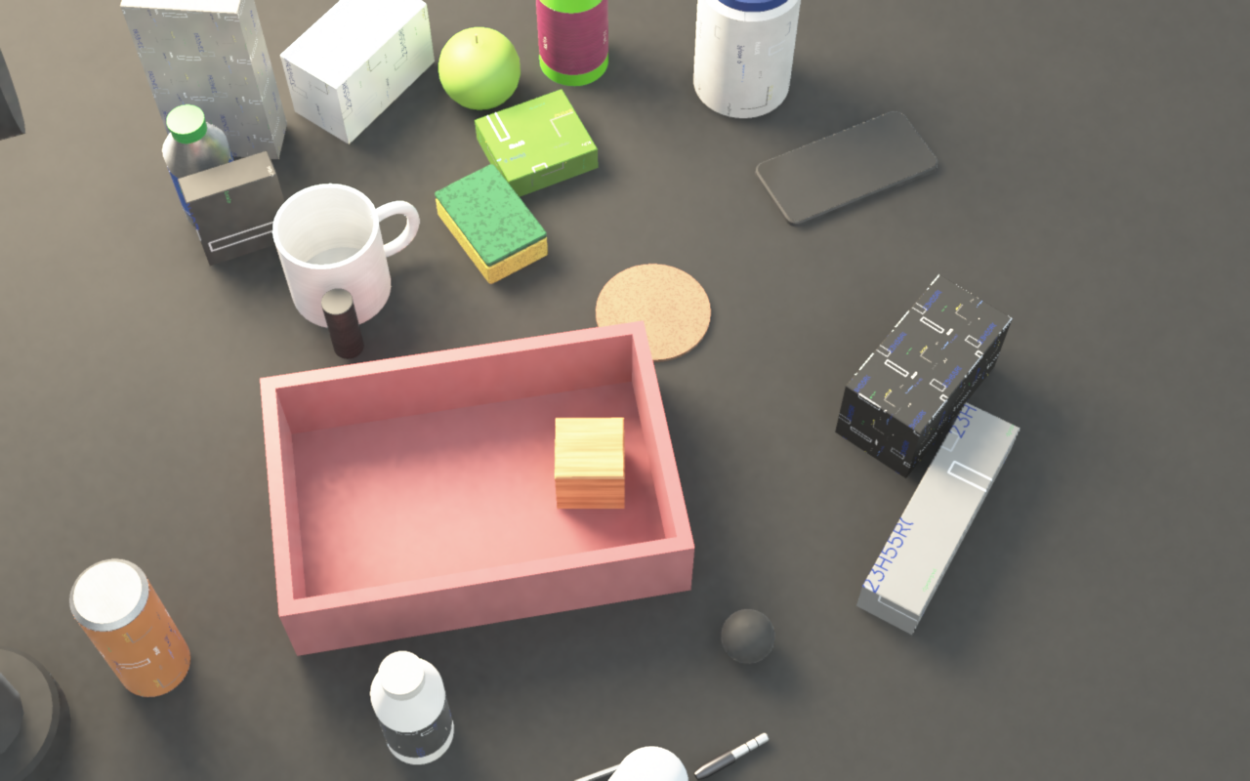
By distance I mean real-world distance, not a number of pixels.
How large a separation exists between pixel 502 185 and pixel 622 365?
0.208m

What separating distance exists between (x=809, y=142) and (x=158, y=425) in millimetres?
617

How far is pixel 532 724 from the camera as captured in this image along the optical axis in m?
1.202

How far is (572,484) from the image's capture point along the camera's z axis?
4.108 feet

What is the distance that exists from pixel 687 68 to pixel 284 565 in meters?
0.623

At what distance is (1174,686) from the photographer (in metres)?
1.218

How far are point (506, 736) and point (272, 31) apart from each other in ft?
2.388

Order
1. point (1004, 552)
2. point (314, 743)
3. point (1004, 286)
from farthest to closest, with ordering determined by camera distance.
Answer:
point (1004, 286) > point (1004, 552) > point (314, 743)

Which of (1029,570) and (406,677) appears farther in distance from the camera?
(1029,570)

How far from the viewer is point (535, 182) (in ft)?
4.726

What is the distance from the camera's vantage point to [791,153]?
4.801 feet

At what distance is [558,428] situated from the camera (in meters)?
1.265

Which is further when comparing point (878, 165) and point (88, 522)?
point (878, 165)

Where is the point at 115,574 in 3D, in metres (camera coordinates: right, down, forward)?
(-0.346, 0.125, 1.116)

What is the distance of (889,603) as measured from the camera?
47.93 inches

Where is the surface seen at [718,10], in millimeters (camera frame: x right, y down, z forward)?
(79, -320, 1386)

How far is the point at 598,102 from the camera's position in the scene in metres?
1.504
